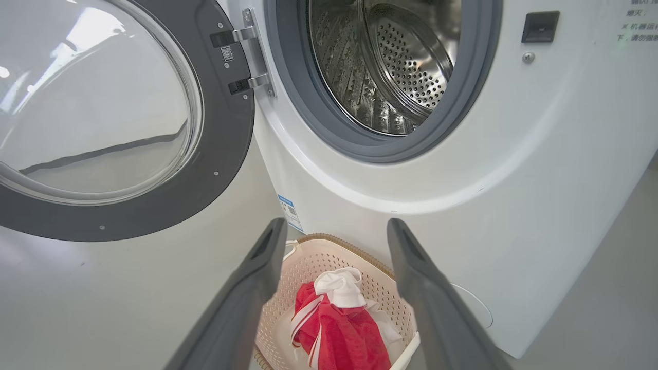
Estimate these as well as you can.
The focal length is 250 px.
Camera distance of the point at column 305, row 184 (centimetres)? 54.6 cm
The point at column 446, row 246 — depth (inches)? 14.1 in
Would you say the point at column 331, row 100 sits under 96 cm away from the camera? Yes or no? yes
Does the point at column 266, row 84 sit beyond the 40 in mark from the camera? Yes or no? no
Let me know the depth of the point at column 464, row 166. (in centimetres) 29.6 cm
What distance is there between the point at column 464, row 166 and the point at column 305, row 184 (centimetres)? 32.7 cm
